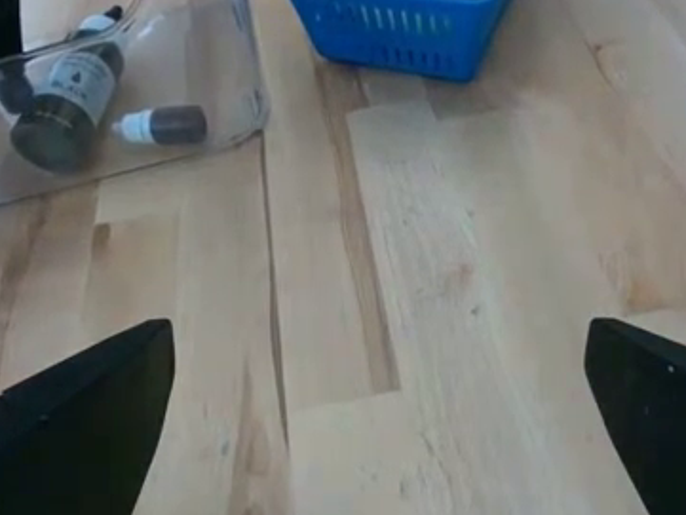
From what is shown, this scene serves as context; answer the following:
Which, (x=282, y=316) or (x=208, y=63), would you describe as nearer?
(x=282, y=316)

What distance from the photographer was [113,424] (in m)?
0.083

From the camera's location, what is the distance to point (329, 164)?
0.299 m

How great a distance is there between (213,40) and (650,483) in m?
0.239

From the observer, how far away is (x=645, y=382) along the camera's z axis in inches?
3.62

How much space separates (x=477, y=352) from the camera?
23.3cm

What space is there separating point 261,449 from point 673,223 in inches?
7.34

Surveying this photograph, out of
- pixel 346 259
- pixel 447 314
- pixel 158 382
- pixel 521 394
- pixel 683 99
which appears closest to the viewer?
pixel 158 382

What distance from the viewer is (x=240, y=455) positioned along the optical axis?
223 millimetres

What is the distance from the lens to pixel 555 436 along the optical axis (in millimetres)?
212

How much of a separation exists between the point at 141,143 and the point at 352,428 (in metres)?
0.176

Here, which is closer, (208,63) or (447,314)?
(447,314)

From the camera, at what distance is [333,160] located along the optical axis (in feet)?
0.985

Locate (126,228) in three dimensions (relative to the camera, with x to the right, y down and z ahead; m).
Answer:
(-0.104, -0.014, 0.293)

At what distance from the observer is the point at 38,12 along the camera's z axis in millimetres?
427

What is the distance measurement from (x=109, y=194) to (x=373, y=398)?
6.82 inches

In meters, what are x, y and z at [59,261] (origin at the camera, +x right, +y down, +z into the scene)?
(-0.134, 0.002, 0.287)

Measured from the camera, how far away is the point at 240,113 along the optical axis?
1.000 ft

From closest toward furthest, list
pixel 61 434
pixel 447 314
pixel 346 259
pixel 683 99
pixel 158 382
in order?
pixel 61 434
pixel 158 382
pixel 447 314
pixel 346 259
pixel 683 99

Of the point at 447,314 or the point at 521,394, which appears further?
the point at 447,314

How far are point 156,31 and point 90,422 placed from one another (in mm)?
217

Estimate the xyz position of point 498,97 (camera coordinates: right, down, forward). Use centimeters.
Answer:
(7.8, -8.1, 30.9)

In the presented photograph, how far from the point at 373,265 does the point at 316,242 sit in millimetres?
29
